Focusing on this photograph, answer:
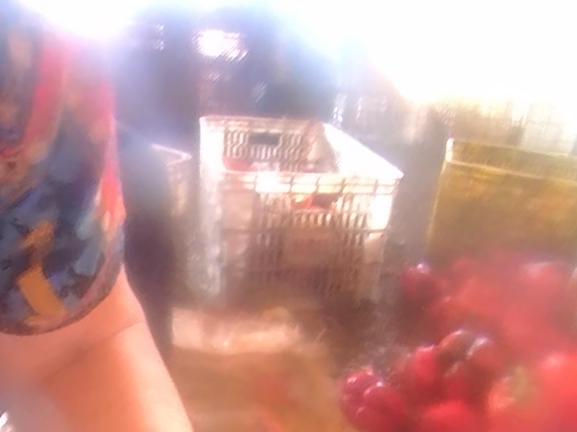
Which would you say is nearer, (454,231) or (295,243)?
(295,243)

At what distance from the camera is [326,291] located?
3.048 feet

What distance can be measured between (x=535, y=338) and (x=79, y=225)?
2.506ft

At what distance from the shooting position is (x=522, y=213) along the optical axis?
1.110 m

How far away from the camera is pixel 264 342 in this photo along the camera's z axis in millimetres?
622

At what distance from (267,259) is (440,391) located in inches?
14.55

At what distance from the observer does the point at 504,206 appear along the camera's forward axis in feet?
3.619

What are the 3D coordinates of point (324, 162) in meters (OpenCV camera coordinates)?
(0.091, -0.139, 1.222)

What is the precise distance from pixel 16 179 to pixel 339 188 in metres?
0.689

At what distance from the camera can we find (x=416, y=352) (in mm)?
742

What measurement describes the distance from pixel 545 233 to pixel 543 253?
55 mm

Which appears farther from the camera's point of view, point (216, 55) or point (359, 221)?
point (216, 55)

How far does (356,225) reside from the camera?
35.05 inches

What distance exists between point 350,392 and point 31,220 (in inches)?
21.10

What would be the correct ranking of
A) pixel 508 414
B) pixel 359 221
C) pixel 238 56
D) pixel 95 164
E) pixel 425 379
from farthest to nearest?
1. pixel 238 56
2. pixel 359 221
3. pixel 425 379
4. pixel 508 414
5. pixel 95 164

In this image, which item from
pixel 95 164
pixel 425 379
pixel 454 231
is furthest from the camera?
pixel 454 231

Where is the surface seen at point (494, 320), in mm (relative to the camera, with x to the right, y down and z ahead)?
(353, 179, 816)

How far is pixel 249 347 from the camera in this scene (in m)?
0.616

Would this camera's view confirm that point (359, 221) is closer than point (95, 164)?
No

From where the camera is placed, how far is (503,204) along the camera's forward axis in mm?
1101

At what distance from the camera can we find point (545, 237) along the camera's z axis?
1140 millimetres

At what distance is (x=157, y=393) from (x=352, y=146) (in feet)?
2.934

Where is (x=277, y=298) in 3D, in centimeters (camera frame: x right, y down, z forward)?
(-2.1, 15.4, 89.0)
